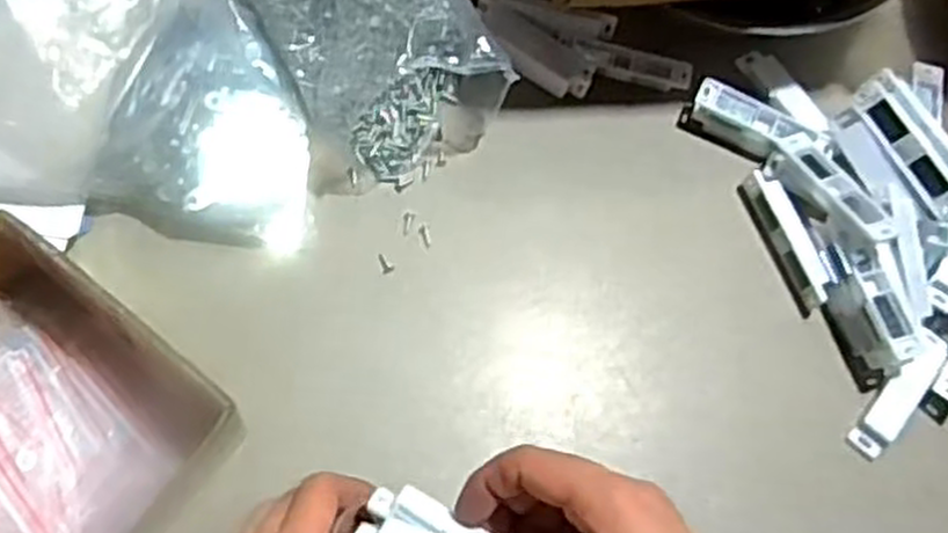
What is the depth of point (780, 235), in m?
0.585
